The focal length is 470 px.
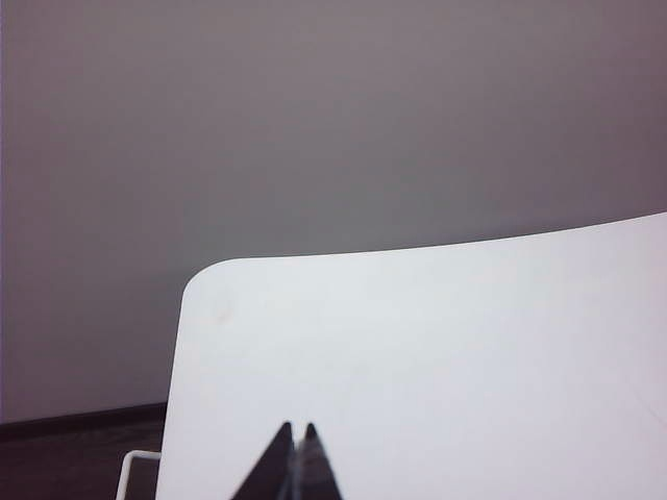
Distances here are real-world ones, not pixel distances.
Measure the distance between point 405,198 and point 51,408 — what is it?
2.927 feet

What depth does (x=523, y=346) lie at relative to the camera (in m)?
0.378

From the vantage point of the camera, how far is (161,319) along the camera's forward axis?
0.920 meters

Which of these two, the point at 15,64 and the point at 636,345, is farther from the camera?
the point at 15,64

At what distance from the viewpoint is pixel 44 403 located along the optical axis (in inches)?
40.27

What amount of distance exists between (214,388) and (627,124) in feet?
2.673

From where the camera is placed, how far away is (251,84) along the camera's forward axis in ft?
2.181

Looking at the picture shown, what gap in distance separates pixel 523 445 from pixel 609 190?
0.743 meters

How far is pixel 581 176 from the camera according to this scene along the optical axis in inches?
34.16

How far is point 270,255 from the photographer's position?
2.836ft

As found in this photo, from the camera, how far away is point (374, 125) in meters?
0.737

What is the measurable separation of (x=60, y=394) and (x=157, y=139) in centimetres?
65.8

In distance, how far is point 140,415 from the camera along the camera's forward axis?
110.7 centimetres

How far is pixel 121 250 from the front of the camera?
0.805 metres

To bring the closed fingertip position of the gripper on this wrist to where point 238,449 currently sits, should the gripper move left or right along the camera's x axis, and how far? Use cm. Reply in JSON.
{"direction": "left", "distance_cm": 5.9}

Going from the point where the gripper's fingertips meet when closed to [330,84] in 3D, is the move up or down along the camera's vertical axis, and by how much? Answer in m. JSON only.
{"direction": "up", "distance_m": 0.278}

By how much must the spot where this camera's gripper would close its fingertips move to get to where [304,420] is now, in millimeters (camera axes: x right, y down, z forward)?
(-17, 79, 233)

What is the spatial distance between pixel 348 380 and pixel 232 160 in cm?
48.0

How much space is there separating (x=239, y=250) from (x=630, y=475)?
26.65 inches

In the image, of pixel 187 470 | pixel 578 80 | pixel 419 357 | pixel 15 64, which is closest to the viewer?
pixel 187 470

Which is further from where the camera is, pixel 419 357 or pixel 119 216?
pixel 119 216

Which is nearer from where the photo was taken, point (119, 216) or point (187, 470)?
point (187, 470)

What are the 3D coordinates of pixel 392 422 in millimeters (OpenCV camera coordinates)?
(34, 117, 325)

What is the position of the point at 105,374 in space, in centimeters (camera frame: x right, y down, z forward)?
(-49.5, 25.8, 99.5)

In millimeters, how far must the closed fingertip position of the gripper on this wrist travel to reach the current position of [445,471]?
236

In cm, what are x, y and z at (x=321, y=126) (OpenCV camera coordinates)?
(-3.2, -19.1, 72.2)

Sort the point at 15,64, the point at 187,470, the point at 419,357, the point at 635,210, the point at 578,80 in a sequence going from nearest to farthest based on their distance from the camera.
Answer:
1. the point at 187,470
2. the point at 419,357
3. the point at 15,64
4. the point at 578,80
5. the point at 635,210
